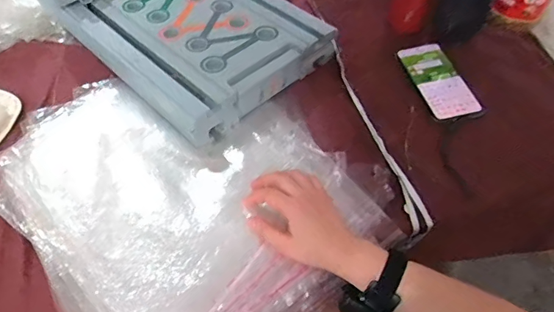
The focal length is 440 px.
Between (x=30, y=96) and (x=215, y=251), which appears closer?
(x=215, y=251)

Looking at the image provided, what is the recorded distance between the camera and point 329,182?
594 mm

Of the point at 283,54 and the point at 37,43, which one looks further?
the point at 37,43

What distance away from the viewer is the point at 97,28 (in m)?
0.729

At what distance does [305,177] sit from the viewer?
0.564m

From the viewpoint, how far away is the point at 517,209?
672 mm

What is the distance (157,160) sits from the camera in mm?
613

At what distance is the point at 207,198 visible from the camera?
0.572 meters

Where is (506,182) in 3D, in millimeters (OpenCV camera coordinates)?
(331, 39, 661)

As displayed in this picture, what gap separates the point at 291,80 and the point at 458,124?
262 mm

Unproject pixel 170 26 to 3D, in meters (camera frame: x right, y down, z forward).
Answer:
(-0.180, -0.217, 0.734)

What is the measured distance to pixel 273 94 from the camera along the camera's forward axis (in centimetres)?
69.3

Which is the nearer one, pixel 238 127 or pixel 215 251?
pixel 215 251

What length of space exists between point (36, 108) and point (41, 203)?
22.3 centimetres

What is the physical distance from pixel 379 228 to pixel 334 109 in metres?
0.213

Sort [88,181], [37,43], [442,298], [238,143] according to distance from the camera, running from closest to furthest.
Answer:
[442,298] < [88,181] < [238,143] < [37,43]

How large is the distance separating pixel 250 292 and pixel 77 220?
0.776 ft

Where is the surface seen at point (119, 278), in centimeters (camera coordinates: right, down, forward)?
(-18.4, 14.2, 49.2)

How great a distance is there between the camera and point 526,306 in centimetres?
133.0

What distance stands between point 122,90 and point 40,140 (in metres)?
0.158

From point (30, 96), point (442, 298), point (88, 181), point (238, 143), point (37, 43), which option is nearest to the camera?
point (442, 298)

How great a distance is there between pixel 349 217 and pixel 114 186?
312mm

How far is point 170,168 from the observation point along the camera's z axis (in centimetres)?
60.5
